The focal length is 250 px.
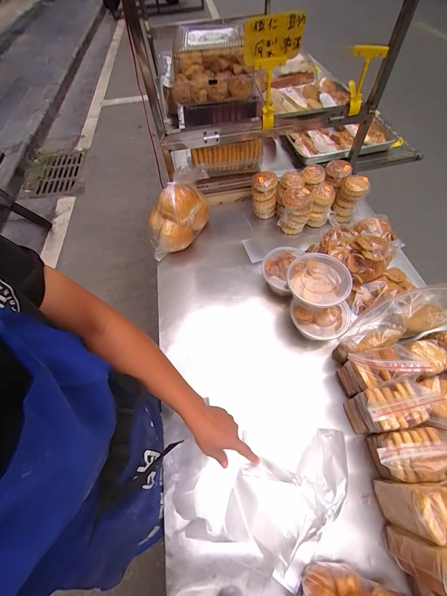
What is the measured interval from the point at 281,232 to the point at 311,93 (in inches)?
29.74

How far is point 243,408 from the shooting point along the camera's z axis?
746 millimetres

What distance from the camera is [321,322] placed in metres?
0.626

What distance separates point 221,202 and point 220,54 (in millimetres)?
412

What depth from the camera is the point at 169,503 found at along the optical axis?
20.72 inches

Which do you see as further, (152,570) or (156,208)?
(152,570)

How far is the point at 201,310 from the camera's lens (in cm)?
74.7

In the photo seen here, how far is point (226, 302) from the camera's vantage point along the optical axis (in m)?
0.762

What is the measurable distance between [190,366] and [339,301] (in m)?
0.435

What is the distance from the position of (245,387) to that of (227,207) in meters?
0.641

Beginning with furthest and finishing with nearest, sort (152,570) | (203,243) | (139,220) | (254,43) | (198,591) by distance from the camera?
(139,220)
(152,570)
(203,243)
(254,43)
(198,591)

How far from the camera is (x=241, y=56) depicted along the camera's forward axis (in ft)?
2.101

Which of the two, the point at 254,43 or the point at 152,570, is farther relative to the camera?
the point at 152,570

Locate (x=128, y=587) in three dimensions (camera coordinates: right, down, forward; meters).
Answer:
(-0.350, 1.067, 0.974)

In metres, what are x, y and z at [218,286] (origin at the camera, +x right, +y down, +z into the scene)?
(-0.014, -0.038, 0.784)

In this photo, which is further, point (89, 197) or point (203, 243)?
point (89, 197)

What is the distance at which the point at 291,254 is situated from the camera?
723 millimetres

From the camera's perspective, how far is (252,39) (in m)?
0.587

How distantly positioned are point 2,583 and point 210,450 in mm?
358

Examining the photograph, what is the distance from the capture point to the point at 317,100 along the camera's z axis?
42.78 inches

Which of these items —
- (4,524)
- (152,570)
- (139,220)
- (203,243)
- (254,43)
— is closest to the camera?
(4,524)

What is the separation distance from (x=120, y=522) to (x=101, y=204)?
217.3cm

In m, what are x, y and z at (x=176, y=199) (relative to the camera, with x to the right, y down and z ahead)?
(-0.133, -0.284, 0.717)
